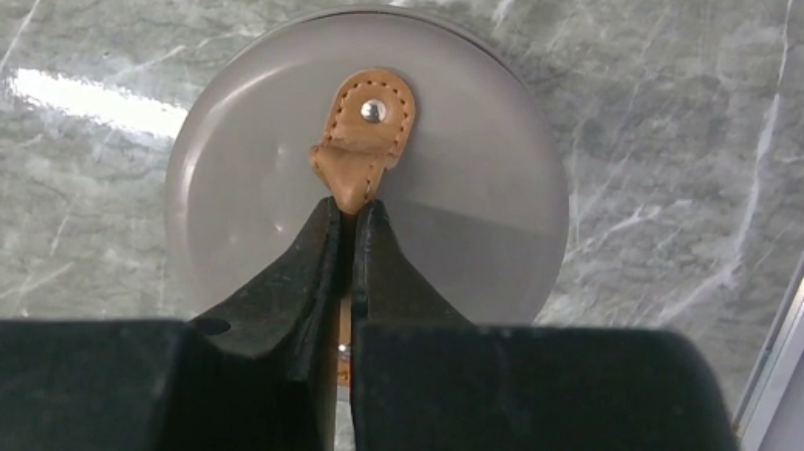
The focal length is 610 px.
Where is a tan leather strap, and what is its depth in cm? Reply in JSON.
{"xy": [365, 133], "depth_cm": 14.1}
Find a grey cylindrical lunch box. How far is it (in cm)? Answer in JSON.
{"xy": [486, 218], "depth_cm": 14.9}
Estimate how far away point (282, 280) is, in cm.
9.4
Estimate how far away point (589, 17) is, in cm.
30.0
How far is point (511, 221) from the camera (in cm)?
14.8
